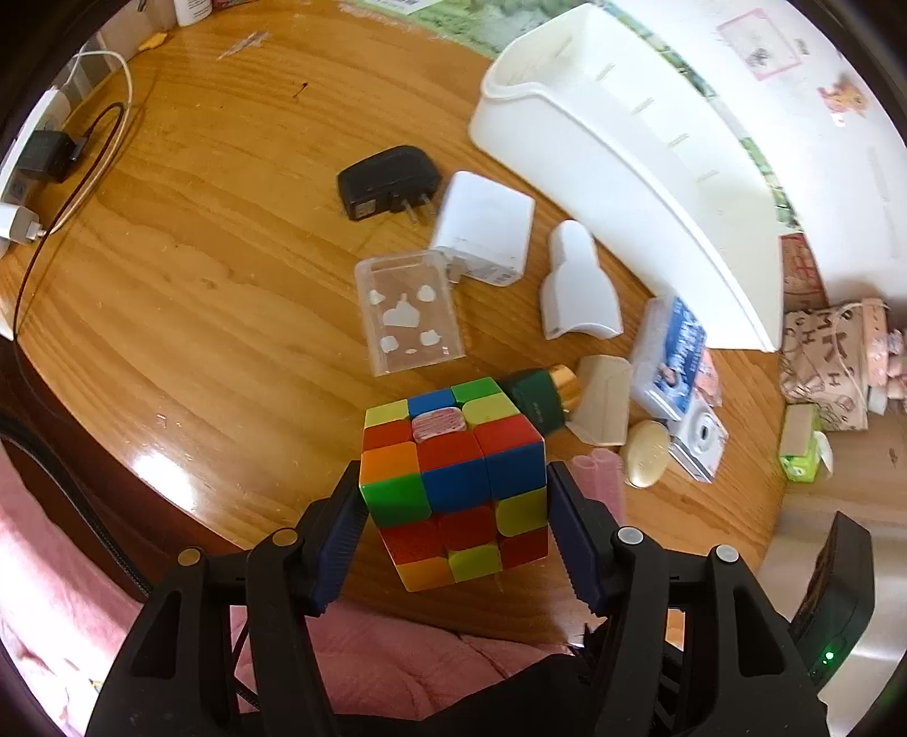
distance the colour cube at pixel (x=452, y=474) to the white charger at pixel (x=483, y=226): 144 millimetres
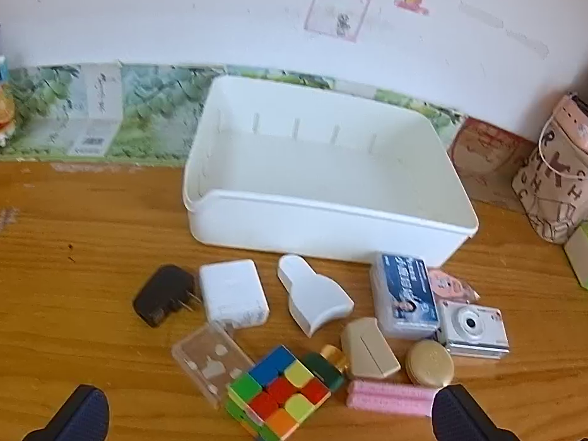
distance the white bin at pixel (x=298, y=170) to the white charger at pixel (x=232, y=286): 236 millimetres
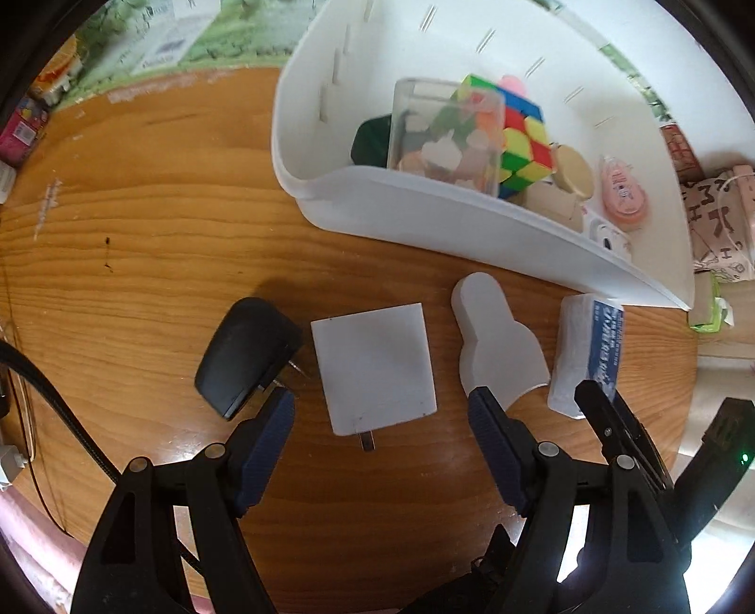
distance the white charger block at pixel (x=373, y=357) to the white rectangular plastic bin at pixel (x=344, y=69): 196 millimetres
